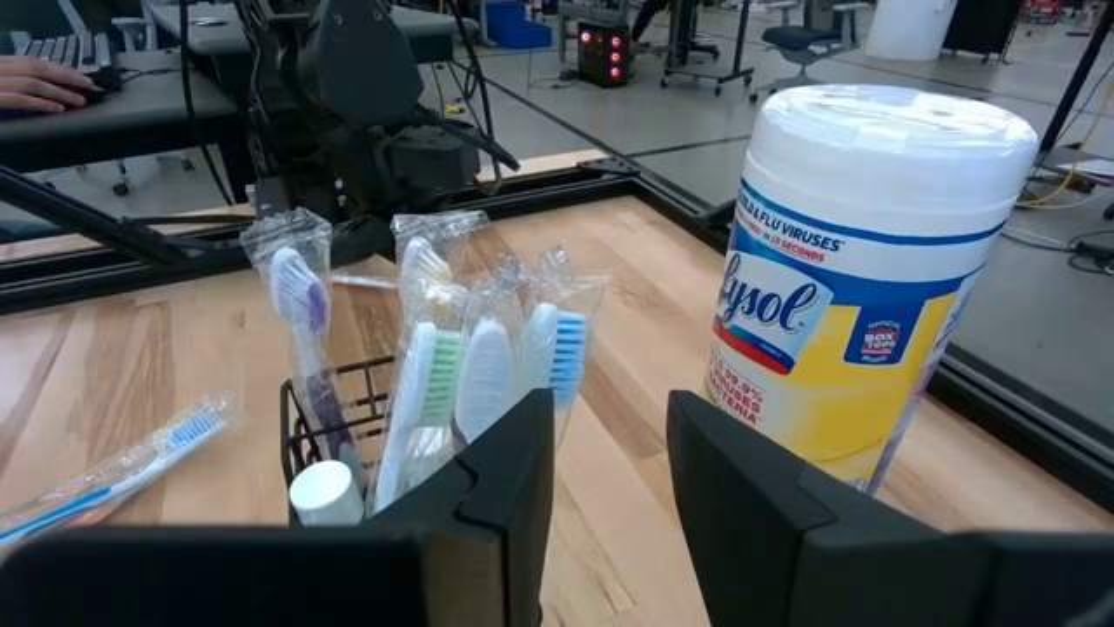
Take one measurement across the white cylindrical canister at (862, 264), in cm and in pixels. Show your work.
Real span: about 9.9 cm
Opposite edges: (737, 204), (957, 311)
Span in the image = sqrt((957 - 737)^2 + (311 - 204)^2) = 245 px
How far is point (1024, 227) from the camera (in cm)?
277.1
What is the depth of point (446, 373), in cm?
15.0
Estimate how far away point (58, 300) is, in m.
0.499
